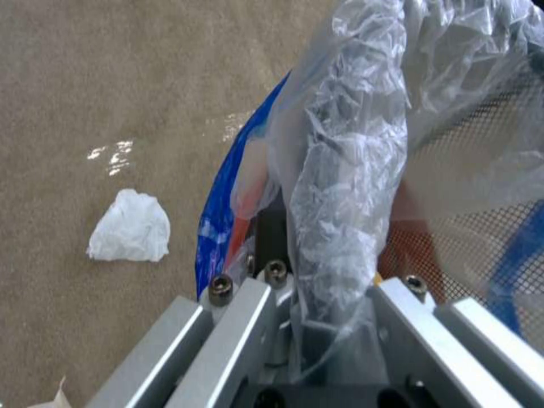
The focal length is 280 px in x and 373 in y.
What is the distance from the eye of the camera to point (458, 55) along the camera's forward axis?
0.415ft

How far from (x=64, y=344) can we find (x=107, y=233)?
0.117m

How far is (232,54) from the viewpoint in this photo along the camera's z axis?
64.9 centimetres

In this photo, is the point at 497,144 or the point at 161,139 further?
the point at 161,139

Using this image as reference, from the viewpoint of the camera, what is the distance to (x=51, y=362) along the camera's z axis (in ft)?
1.139

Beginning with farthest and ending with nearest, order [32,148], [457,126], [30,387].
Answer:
1. [32,148]
2. [30,387]
3. [457,126]

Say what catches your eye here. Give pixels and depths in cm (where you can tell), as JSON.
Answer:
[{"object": "white tissue", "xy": [130, 233], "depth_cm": 41.1}, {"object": "liner", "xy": [340, 187]}]

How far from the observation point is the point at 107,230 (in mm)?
390

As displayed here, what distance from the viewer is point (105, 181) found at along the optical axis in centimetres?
44.1

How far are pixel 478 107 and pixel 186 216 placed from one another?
42.5 centimetres

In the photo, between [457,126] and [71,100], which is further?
[71,100]

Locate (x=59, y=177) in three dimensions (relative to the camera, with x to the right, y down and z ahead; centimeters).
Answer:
(-32.3, -2.9, 41.5)

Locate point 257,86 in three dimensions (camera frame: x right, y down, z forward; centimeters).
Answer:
(-3.8, -20.4, 65.1)

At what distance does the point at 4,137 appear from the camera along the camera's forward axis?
15.75 inches

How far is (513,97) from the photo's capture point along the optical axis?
0.149 m

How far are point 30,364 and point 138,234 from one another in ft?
0.549

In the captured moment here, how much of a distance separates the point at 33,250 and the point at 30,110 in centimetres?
17.0

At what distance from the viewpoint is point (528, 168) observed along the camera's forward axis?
0.550ft
